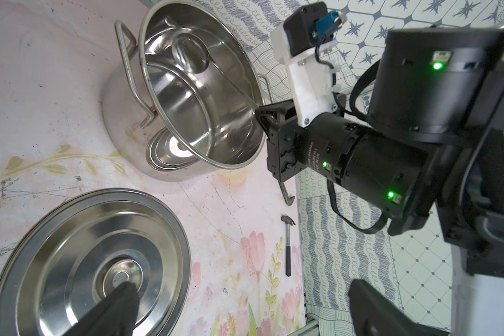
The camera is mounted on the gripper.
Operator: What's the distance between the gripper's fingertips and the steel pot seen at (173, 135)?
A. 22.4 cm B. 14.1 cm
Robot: A.
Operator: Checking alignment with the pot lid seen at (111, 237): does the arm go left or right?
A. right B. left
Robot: B.
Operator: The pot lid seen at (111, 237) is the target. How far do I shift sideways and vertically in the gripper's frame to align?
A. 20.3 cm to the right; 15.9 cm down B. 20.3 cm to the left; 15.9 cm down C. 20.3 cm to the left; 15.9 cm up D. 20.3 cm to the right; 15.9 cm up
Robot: B.
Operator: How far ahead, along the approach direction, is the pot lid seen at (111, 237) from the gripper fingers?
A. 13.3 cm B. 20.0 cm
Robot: B.
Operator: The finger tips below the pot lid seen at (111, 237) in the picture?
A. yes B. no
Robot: A.
